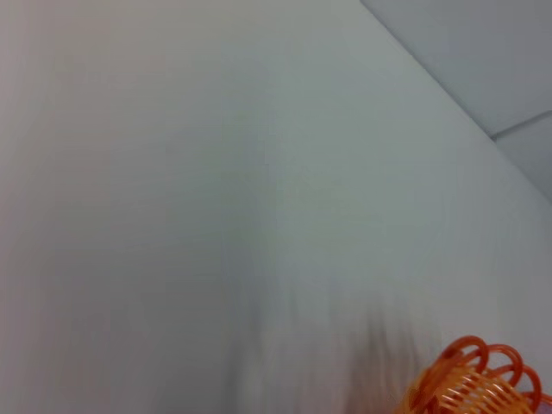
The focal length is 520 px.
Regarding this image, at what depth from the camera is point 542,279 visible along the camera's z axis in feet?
1.597

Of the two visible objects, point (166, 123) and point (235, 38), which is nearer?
point (166, 123)

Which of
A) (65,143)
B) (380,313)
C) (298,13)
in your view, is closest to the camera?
(65,143)

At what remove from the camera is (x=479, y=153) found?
0.483 meters

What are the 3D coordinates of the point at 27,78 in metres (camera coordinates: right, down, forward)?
(-0.069, -0.037, 0.150)

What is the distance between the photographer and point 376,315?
245mm

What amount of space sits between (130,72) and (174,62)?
0.025 m

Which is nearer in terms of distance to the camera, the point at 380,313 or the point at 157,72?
the point at 157,72

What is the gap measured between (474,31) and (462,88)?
0.211ft

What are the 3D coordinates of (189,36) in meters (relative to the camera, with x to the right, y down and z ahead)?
(-0.033, -0.071, 0.216)

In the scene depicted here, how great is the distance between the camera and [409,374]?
0.811ft

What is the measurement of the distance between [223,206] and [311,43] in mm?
149

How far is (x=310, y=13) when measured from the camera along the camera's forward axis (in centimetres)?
31.5

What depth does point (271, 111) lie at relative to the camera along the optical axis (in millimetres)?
242

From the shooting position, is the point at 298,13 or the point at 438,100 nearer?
the point at 298,13

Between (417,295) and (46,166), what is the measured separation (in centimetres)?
20.6

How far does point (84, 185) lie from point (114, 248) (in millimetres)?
20

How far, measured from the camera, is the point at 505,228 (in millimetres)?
459

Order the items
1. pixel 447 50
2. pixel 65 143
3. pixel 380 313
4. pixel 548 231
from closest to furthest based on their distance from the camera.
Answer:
1. pixel 65 143
2. pixel 380 313
3. pixel 447 50
4. pixel 548 231

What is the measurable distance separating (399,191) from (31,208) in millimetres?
229

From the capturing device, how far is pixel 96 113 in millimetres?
165

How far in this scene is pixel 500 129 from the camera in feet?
1.694

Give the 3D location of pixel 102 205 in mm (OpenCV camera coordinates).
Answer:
(-49, -1, 153)
